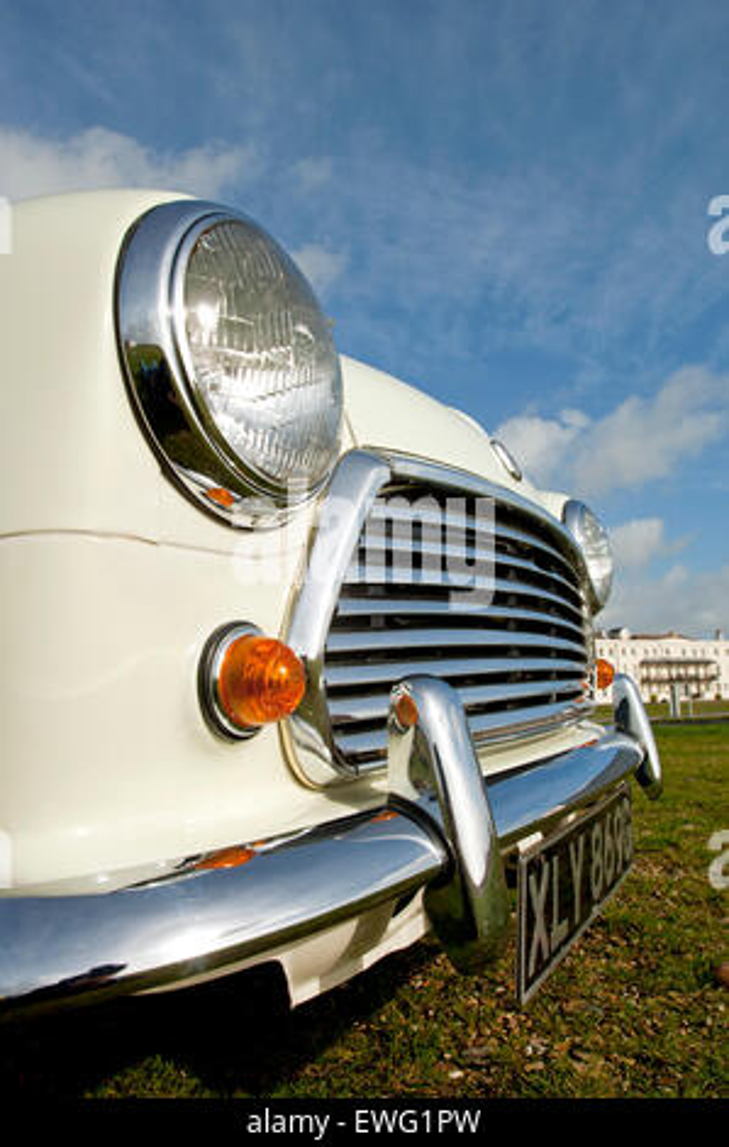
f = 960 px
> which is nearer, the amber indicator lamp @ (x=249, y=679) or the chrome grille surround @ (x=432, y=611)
The amber indicator lamp, by the look of it.
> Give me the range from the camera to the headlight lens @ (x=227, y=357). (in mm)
620 mm from the camera.
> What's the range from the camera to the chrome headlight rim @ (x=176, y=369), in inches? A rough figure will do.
Maybe 24 in.
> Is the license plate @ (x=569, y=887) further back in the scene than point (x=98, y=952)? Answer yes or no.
yes
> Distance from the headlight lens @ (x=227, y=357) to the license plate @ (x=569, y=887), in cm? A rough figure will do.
I'd say 51 cm.
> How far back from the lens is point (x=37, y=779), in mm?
Looks like 562 mm.
